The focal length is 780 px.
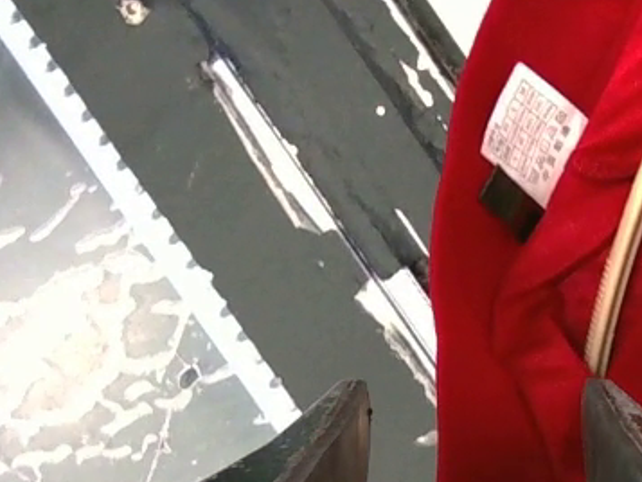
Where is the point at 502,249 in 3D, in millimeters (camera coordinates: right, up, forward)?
(53, -2, 221)

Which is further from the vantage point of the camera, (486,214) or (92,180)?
(92,180)

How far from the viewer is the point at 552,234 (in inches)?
8.81

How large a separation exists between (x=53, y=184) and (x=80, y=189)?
12 millimetres

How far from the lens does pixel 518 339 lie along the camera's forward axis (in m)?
0.218

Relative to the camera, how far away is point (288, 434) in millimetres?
116

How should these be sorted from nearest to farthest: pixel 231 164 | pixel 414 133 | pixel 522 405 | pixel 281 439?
pixel 281 439
pixel 522 405
pixel 414 133
pixel 231 164

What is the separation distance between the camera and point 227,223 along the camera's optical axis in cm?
29.5

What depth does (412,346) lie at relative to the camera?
273mm

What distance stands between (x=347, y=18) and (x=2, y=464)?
0.231 meters

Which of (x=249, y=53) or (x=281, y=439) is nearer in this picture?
(x=281, y=439)

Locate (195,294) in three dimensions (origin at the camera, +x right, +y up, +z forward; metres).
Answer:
(-0.045, -0.020, 0.304)

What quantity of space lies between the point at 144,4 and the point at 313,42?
6.3cm

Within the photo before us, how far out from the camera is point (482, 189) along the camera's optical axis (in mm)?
218

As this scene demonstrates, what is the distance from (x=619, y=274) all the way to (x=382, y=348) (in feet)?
0.311

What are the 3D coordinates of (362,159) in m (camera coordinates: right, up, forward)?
(0.015, 0.028, 0.275)

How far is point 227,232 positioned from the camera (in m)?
0.296

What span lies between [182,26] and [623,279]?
0.176 m

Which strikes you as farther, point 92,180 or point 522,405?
point 92,180

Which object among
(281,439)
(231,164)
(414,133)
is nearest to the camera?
(281,439)

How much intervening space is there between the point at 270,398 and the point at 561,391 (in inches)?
4.78

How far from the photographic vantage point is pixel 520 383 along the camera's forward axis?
21.3cm

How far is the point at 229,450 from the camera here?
307 mm
